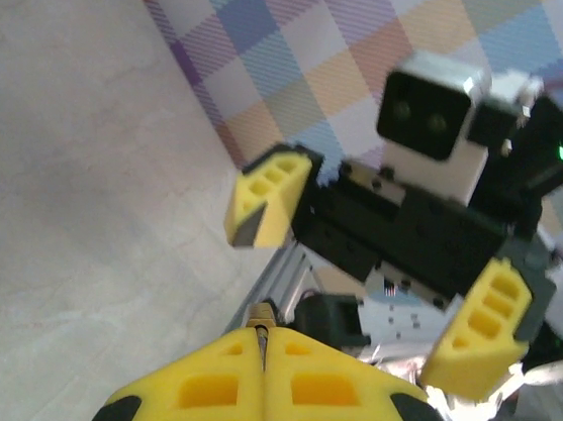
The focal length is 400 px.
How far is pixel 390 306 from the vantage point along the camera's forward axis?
475 millimetres

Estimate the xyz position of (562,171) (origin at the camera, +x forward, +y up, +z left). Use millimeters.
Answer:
(247, 24, -170)

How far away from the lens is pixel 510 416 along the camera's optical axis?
1215 mm

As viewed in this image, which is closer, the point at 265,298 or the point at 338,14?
the point at 265,298

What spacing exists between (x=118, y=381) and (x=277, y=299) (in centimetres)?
33.1

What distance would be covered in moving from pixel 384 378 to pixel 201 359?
0.109 ft

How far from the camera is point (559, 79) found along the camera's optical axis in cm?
60.8

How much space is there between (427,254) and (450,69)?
0.096 m

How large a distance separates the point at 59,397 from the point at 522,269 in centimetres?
31.6

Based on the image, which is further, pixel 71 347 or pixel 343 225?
pixel 71 347

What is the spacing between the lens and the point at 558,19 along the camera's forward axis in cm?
58.5

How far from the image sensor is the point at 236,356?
0.251ft

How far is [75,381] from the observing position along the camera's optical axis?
0.305m

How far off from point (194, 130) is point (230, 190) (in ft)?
0.368

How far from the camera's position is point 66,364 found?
0.304m

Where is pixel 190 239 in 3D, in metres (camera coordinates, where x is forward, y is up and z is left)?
(0.505, -0.038, 0.117)

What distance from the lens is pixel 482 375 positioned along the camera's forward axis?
0.494 ft

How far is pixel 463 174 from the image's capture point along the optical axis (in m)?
0.203

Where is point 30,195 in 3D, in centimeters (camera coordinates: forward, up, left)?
(33.2, 1.3, 21.8)

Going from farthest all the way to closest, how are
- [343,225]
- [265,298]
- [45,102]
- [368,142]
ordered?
[368,142]
[265,298]
[45,102]
[343,225]

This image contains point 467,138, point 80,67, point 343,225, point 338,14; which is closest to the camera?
point 467,138

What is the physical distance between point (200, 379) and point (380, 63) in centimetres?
68.1

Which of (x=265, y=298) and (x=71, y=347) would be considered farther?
(x=265, y=298)
